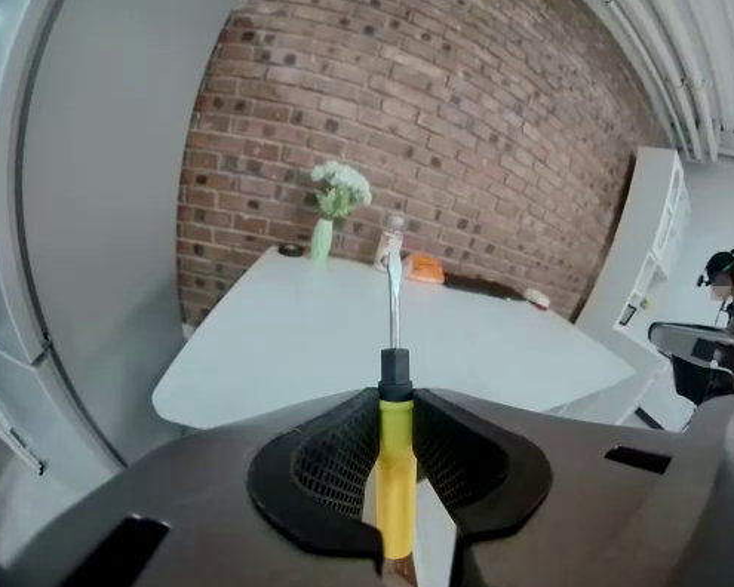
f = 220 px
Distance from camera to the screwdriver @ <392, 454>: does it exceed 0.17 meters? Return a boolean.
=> False
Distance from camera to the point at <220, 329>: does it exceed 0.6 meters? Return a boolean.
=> False
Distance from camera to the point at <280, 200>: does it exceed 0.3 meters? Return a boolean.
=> True
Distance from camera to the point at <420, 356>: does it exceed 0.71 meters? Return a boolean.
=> False
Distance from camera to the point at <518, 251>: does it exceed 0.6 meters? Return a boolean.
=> True
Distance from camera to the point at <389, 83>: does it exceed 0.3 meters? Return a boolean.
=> True
